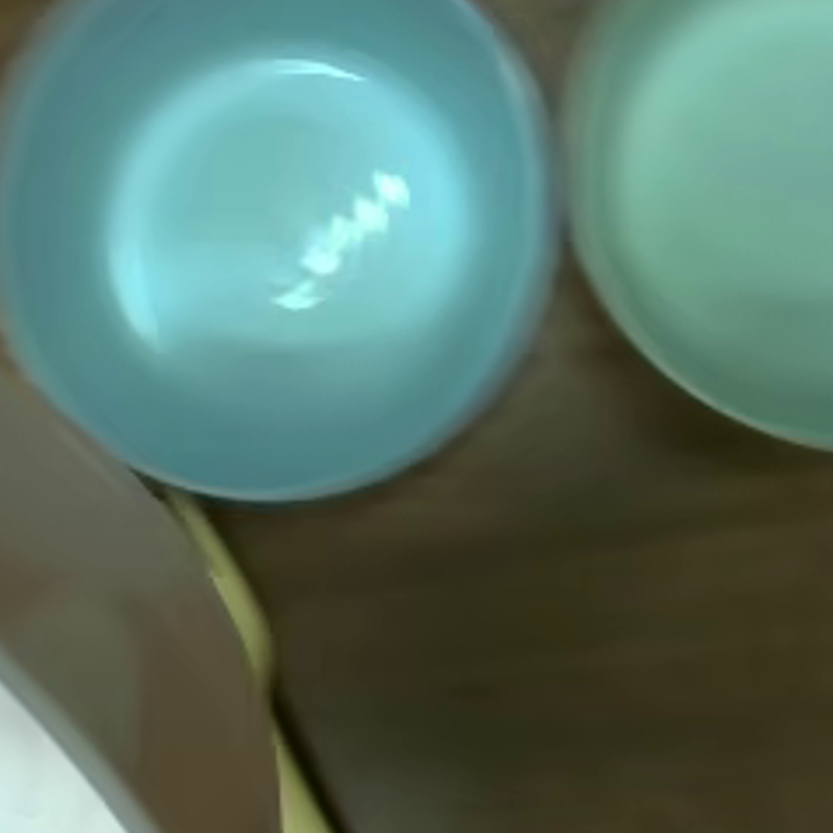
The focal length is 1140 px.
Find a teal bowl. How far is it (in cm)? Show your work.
Position in the image: (264, 208)
Endpoints: (63, 2), (474, 413)
Size in the image = √((474 − 63)² + (413 − 2)²) = 581 px
Actual size ≈ 14.0 cm
Depth = focal length × actual size / size in the image = 1140 × 14.0 / 581 = 27.5 cm
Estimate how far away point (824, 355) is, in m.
0.26
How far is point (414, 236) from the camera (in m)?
0.27
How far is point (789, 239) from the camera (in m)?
0.26
